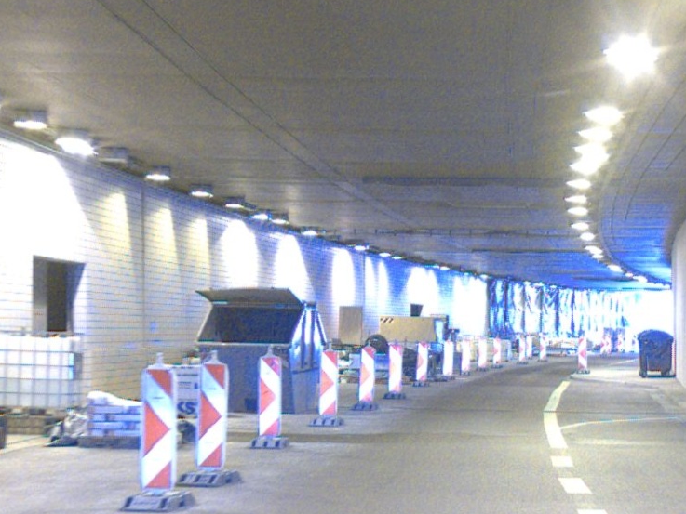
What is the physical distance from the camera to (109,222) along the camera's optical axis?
2873 cm

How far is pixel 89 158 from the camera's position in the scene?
27.2 metres

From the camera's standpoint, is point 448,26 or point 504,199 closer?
point 448,26

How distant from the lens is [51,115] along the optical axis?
22.3 meters

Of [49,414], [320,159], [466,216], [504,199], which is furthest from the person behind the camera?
[466,216]

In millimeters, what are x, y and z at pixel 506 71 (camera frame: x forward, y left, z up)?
(17535, -1911, 2072)

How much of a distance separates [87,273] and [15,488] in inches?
512

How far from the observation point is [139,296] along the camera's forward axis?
30657mm

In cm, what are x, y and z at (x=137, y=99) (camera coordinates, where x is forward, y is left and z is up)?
(2063, 275, 201)

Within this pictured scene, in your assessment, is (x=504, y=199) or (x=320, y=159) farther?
(x=504, y=199)

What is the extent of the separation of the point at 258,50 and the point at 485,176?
13659mm

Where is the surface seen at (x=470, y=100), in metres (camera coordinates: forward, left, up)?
(19.97, -1.70, 1.97)

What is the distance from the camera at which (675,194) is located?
32.7 metres

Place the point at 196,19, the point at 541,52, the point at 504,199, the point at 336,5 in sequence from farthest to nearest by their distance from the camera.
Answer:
1. the point at 504,199
2. the point at 541,52
3. the point at 196,19
4. the point at 336,5

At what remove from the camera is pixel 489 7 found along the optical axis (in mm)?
14150

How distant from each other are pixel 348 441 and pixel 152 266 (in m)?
11.7

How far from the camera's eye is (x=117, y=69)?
18.2m

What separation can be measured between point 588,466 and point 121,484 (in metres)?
5.63

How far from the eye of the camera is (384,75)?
18.1 m

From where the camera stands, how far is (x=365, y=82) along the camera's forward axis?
18.6 meters

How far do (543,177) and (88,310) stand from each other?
9.17 metres

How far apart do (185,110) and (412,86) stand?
3.84 meters

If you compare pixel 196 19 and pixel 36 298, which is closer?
pixel 196 19
